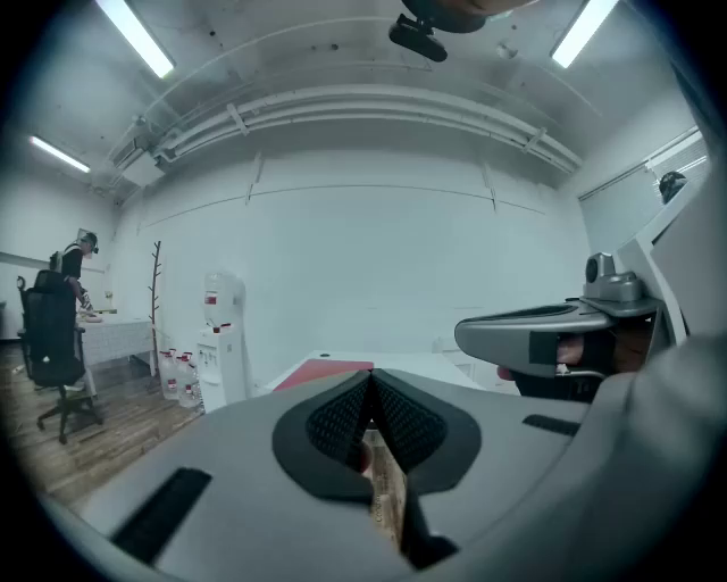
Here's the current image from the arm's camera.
Range to the surface at 299,143, in feet? Answer: 4.9 feet
Where along the depth axis is the small red label at 212,298, counting from the camera, in feet? Answer: 3.6 feet
Length of the straight line joining the surface at 356,130 and the small red label at 212,298, in feet? Answer: 7.2 feet
Q: distance between the surface at 507,192 and the surface at 334,256, in feet? Answer: 6.6 feet
In this picture, how far from the camera is the surface at 284,163, in feet? Answer: 4.8 feet
How far off is the surface at 356,130 from whoever took this picture, in feet? Answer: 4.9 feet
From the camera, how far is the surface at 300,230, in feet? Answer: 4.6 feet
Depth reading at the surface at 317,241, in feet? Answer: 4.6 feet
